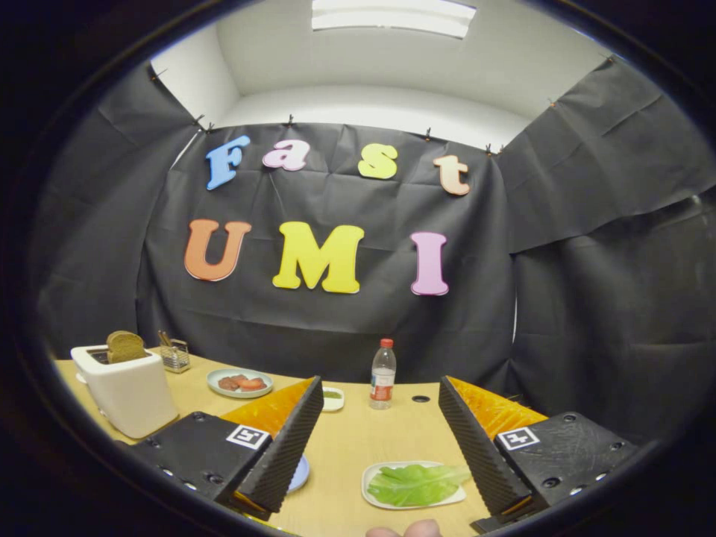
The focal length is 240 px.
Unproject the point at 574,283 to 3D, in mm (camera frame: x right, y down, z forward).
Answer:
(718, 53, 557)

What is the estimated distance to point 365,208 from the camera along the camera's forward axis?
1.02 m

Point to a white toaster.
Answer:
(125, 389)

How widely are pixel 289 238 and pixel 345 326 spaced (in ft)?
1.55

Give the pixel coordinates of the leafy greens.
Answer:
[415,483]

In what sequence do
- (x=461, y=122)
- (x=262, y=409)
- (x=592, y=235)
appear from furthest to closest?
(x=461, y=122), (x=592, y=235), (x=262, y=409)

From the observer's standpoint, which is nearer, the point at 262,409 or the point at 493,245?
the point at 262,409

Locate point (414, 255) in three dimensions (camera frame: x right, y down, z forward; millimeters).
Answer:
(233, -63, 981)

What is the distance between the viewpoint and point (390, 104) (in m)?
1.31

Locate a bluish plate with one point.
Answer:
[300, 473]

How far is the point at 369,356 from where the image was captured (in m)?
0.90

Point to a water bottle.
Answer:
[382,374]

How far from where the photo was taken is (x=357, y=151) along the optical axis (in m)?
1.07

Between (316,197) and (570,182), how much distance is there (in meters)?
1.06

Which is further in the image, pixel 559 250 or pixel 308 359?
pixel 308 359

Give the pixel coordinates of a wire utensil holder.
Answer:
(174, 355)

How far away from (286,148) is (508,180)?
3.793ft

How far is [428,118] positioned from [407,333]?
156.3 cm

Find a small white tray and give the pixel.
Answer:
(374, 495)

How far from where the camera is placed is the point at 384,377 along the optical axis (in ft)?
1.82

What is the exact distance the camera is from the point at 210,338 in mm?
846

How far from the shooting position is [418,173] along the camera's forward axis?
105.6 centimetres

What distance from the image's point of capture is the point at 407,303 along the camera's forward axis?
3.090ft
